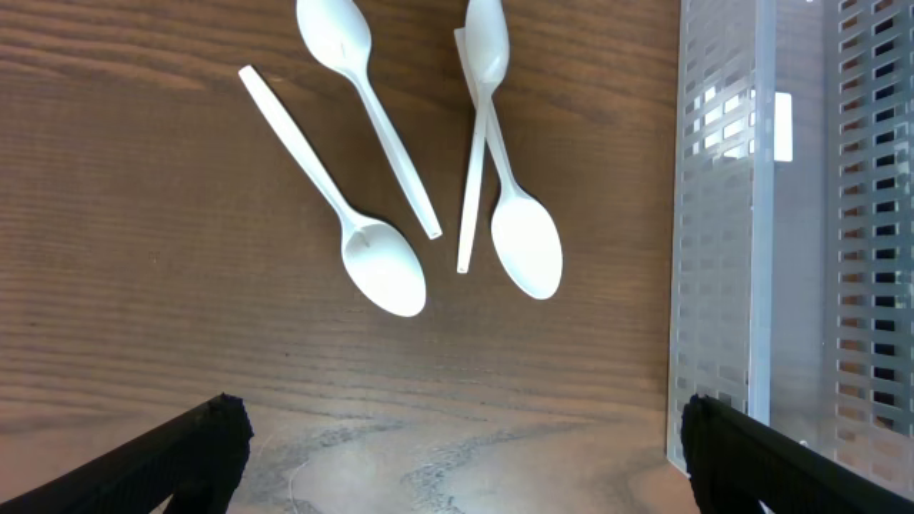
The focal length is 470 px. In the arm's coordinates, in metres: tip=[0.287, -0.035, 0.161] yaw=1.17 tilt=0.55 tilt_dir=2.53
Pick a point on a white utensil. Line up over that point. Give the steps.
White utensil: pixel (379, 257)
Going straight down, the gripper lands at: (419, 342)
Gap right in the image: about -0.023 m
Gap up in the image: about 0.047 m
Image right, in the arm's axes = (cos(yaw), sin(yaw)) = (cos(1.17), sin(1.17)) = (0.390, 0.921)
Image up, in the arm's axes = (-sin(yaw), cos(yaw)) = (-0.921, 0.390)
Move = gap right * image right + gap up * image up = -0.023 * (0.390, 0.921) + 0.047 * (-0.921, 0.390) = (-0.052, -0.003) m
Goal = tip + move = (0.287, -0.035) + (-0.052, -0.003) = (0.235, -0.038) m
Distance to move = sqrt((-0.052)^2 + (-0.003)^2) = 0.052 m
Lined up before moving (within 0.02 m)? 0.052 >= 0.02, so no
